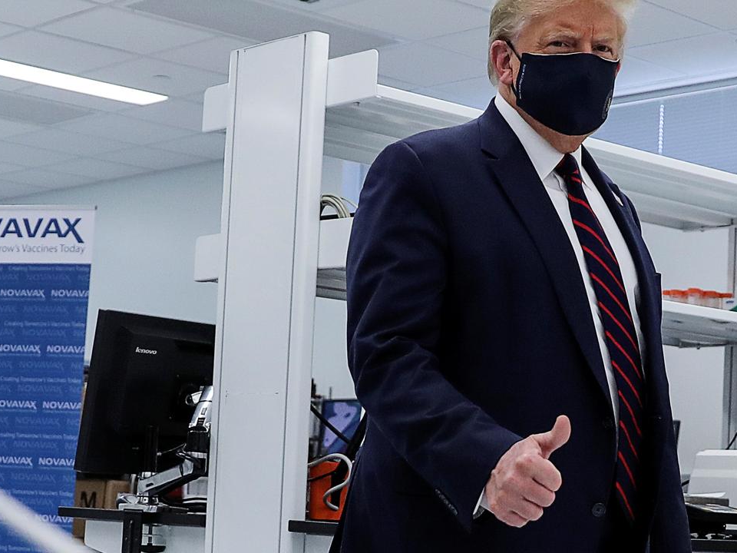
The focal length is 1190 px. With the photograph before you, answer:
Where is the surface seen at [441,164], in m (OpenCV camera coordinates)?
(0.08, -0.12, 1.33)

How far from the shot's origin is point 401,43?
19.7ft

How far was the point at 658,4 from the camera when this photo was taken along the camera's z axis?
532 cm

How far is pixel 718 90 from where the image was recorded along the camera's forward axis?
641 cm

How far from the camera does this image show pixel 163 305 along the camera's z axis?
910cm

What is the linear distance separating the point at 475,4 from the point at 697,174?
8.01 feet

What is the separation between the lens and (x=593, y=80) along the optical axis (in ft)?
4.85

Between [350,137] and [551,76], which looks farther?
[350,137]

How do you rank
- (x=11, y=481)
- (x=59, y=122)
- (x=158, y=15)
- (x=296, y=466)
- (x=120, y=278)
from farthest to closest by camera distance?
(x=120, y=278) → (x=59, y=122) → (x=158, y=15) → (x=11, y=481) → (x=296, y=466)

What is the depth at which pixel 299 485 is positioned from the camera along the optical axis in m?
2.45

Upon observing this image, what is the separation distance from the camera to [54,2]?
5.55 meters

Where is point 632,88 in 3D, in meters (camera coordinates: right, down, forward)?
(1.49, -1.06, 6.74)

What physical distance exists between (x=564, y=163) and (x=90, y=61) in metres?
5.47

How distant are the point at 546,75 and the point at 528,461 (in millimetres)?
578

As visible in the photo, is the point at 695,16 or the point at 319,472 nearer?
the point at 319,472

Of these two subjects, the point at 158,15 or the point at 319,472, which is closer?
the point at 319,472

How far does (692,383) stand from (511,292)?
16.8 feet

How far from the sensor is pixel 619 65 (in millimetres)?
1544

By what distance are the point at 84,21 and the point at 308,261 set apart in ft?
12.3

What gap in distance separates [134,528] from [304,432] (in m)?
0.57

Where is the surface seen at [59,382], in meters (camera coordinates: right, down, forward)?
(-1.25, 0.43, 4.78)

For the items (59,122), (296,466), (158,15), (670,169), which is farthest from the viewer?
(59,122)

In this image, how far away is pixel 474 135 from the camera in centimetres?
140
